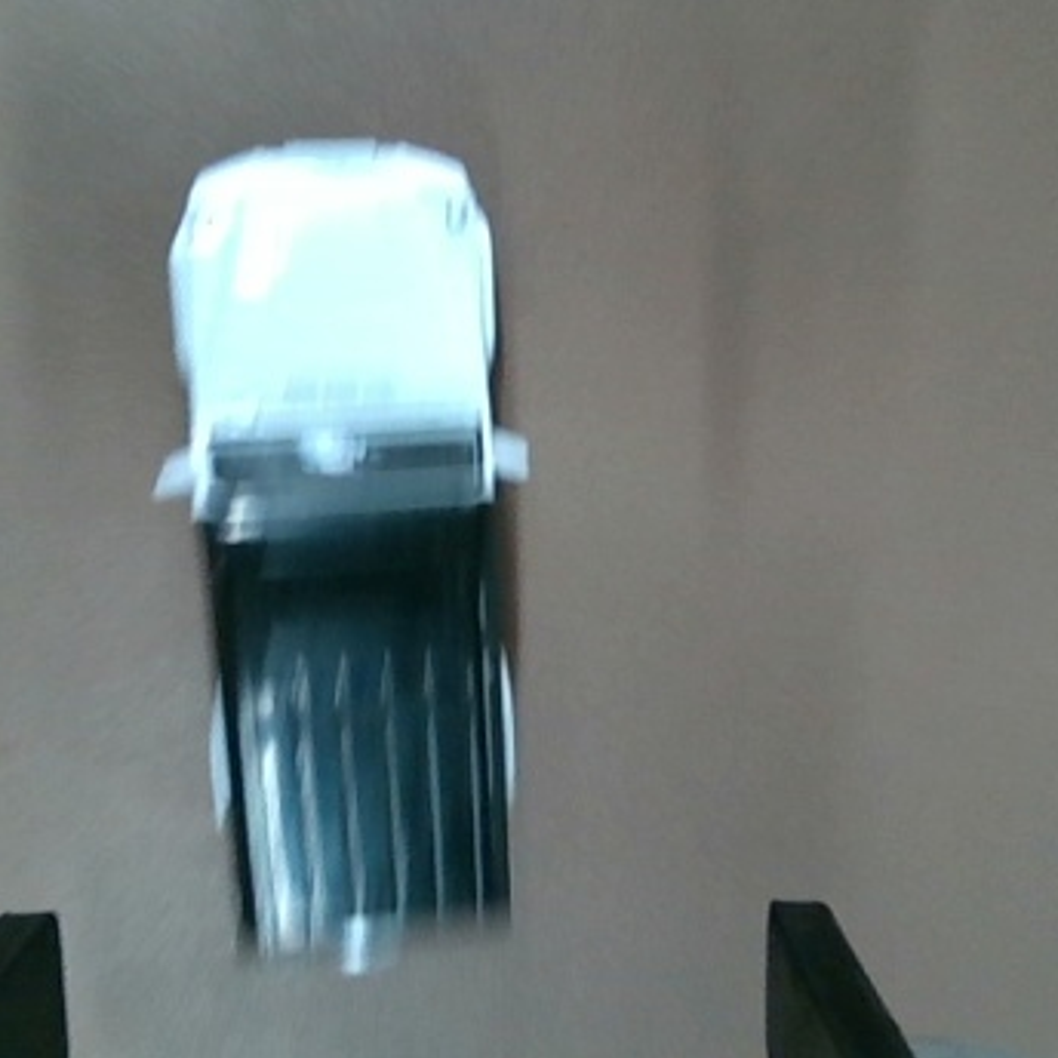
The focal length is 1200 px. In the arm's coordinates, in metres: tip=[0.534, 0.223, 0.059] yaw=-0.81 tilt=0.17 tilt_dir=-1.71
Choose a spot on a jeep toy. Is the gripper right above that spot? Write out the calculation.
Jeep toy: pixel (342, 567)
Going straight down, the gripper lands at: (415, 834)
Gap right in the image: about -0.010 m
Gap up in the image: about 0.045 m
Image right, in the arm's axes = (cos(yaw), sin(yaw)) = (cos(-0.81), sin(-0.81)) = (0.689, -0.724)
Image up, in the arm's axes = (-sin(yaw), cos(yaw)) = (0.724, 0.689)
Move = gap right * image right + gap up * image up = -0.010 * (0.689, -0.724) + 0.045 * (0.724, 0.689) = (0.026, 0.038) m
New position = tip + move = (0.534, 0.223) + (0.026, 0.038) = (0.560, 0.261) m
Distance to move = sqrt(0.026^2 + 0.038^2) = 0.046 m
Lined up (within 0.02 m)? 0.046 >= 0.02, so no
